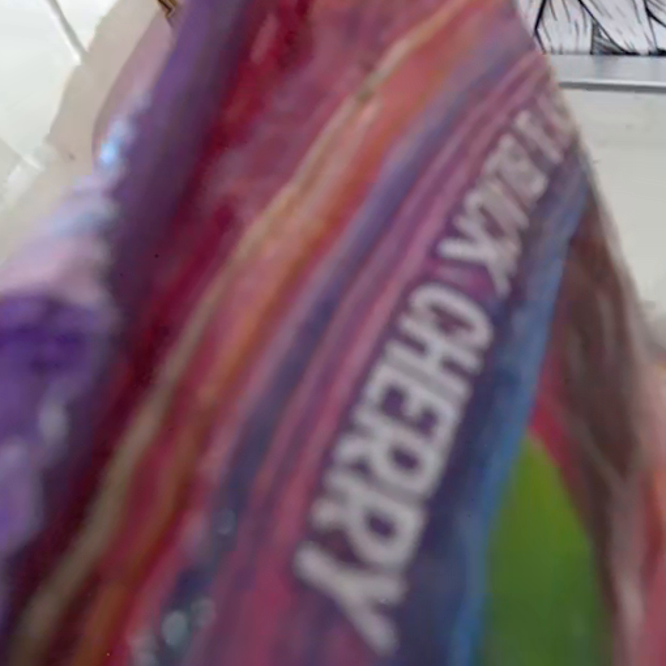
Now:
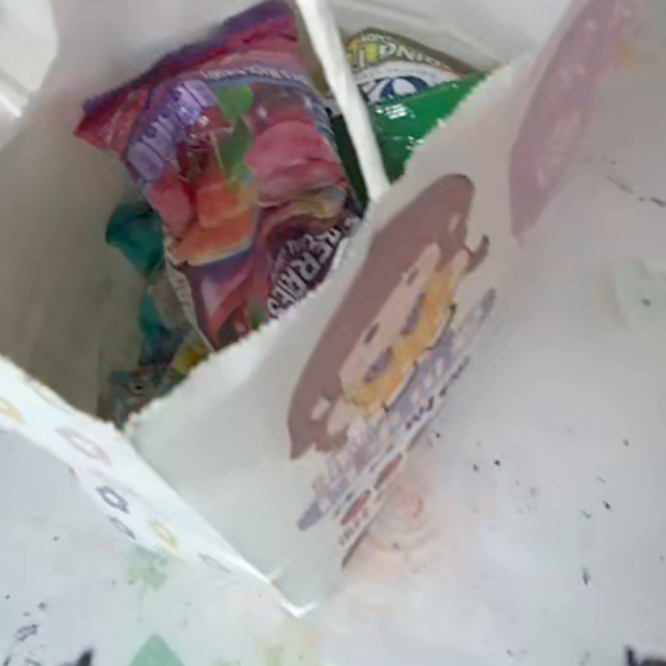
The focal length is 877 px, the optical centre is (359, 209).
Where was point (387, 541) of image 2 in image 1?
hidden
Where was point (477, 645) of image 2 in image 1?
out of view
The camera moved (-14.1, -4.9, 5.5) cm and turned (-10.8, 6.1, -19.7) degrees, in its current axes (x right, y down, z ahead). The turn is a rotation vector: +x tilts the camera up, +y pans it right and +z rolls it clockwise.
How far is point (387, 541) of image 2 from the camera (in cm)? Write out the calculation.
In image 1: hidden, so can't triangulate
Estimated depth ~ 39.4 cm
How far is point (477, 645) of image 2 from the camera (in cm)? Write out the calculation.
In image 1: out of view, so can't triangulate
Estimated depth ~ 37.6 cm
